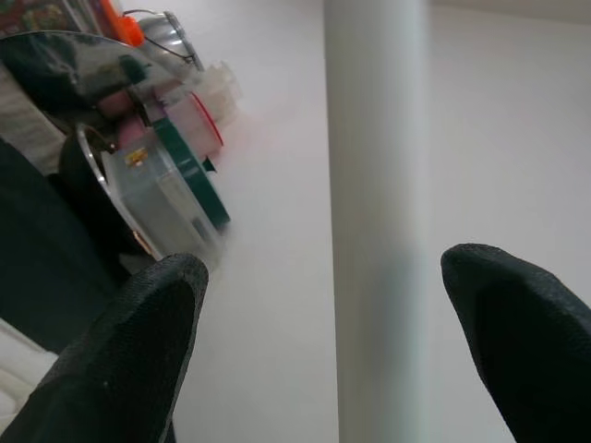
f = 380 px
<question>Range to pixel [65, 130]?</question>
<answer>Approx. 37.2 inches</answer>
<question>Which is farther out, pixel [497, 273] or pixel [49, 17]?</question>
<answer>Pixel [49, 17]</answer>
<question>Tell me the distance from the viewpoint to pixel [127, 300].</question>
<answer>Approx. 2.8 inches</answer>
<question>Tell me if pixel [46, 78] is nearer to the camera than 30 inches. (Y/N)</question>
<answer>N</answer>
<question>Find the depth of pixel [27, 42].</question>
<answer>Approx. 33.9 inches</answer>
